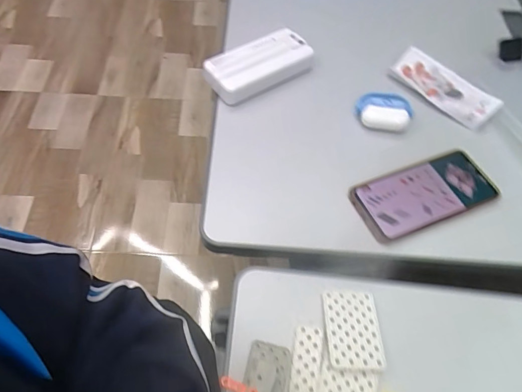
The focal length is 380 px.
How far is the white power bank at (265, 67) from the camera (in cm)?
51.7
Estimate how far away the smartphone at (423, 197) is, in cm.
43.2
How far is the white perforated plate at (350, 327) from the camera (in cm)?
35.9
